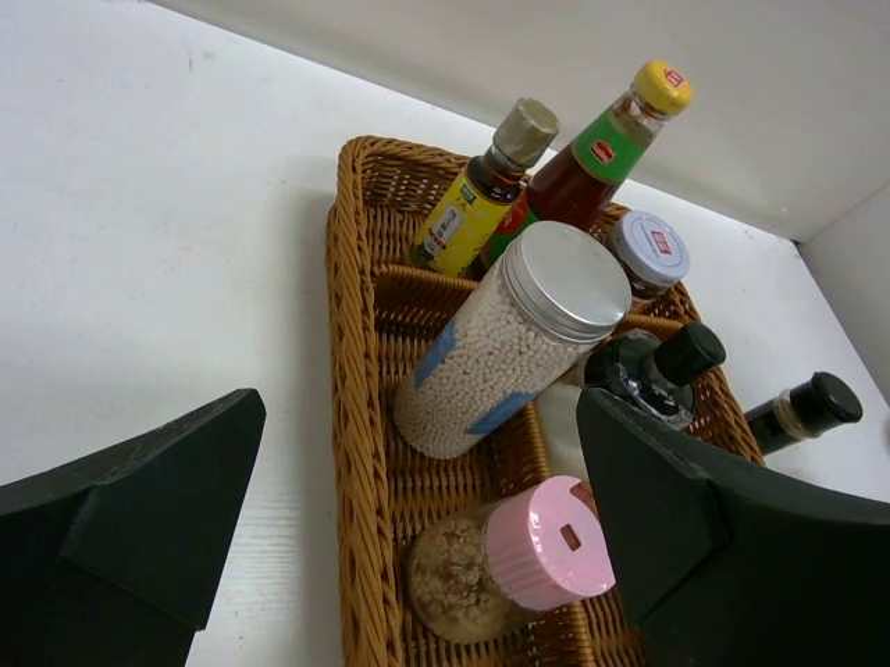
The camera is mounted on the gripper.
**Question:** Give me the width of the silver-lidded white jar near column 554, row 295, please. Measure in cm. Round it.
**Answer:** 5 cm wide.

**Question:** Estimate depth: the brown wicker divided tray near column 391, row 309. Measure in cm. Round it.
**Answer:** Approximately 35 cm.

**Question:** Straight-line distance, the black-capped bottle near column 821, row 403 to the pink-lidded jar near column 505, row 562 in cm? Round it.
**Answer:** Best guess: 30 cm.

